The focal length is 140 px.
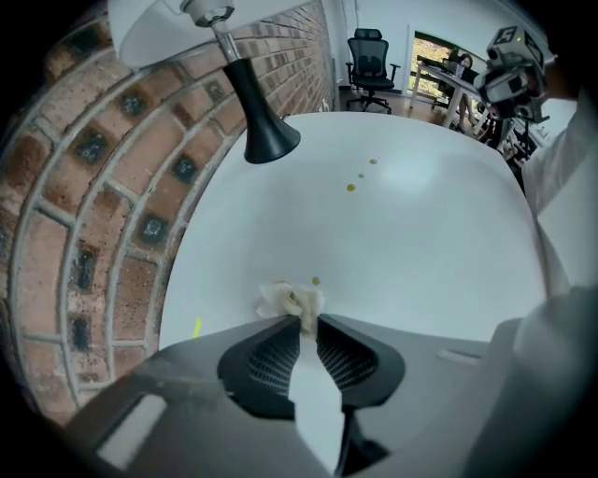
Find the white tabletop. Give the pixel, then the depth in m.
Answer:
(421, 233), 0.116 m

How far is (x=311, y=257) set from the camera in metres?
0.130

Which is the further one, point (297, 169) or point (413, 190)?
point (297, 169)

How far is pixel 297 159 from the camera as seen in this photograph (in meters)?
0.179

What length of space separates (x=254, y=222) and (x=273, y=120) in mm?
152

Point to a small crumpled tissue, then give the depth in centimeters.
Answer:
(292, 301), 11.0 centimeters

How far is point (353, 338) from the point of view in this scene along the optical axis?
6.4 cm

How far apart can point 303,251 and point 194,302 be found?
0.468ft

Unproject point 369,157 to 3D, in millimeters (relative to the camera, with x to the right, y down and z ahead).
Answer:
(87, -117, 159)

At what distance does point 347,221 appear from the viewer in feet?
0.443

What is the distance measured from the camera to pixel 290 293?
0.113 meters

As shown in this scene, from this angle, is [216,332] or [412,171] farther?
[412,171]

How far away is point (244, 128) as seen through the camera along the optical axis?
0.826 ft

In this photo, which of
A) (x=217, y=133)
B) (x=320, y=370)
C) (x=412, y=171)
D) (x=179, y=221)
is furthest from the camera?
(x=217, y=133)

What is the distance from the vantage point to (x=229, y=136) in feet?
0.728

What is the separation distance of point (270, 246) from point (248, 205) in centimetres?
6.6

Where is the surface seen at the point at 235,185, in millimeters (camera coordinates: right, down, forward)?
(-99, -88, 186)

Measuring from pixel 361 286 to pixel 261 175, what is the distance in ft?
0.602

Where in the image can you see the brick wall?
[84,187]

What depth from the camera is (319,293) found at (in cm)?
11.4
